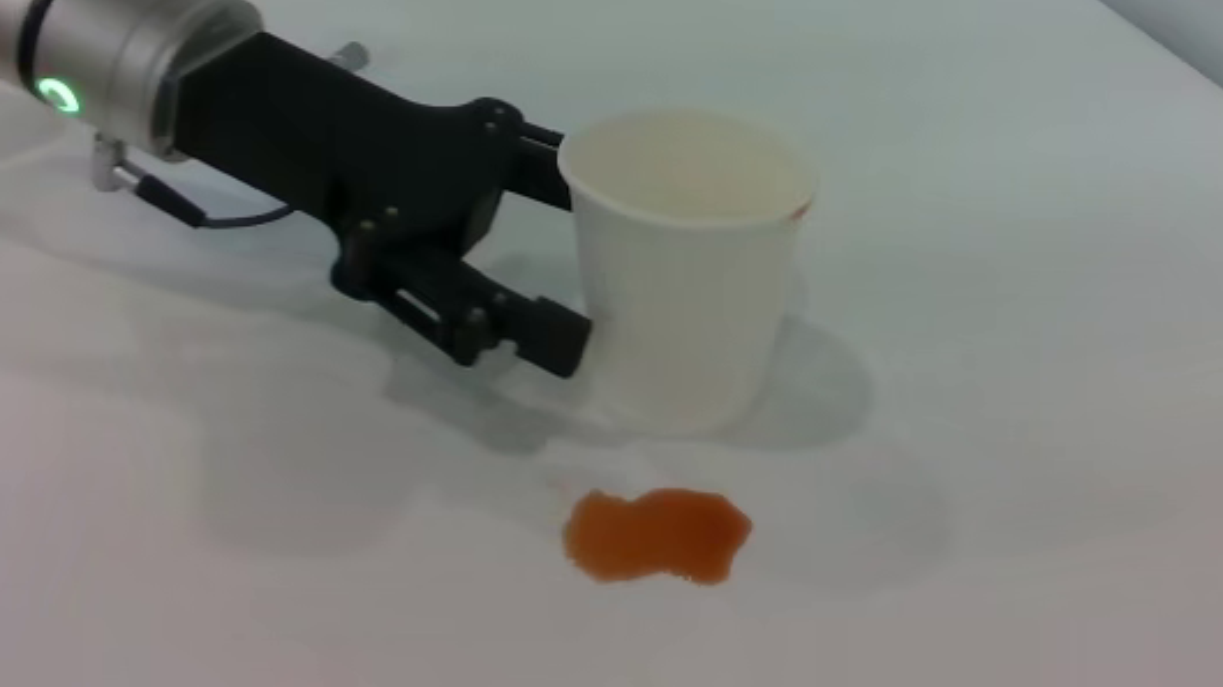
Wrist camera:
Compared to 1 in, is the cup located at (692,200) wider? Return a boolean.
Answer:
true
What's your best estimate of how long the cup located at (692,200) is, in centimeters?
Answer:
9.6 cm
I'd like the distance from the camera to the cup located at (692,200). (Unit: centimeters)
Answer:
42.9 cm
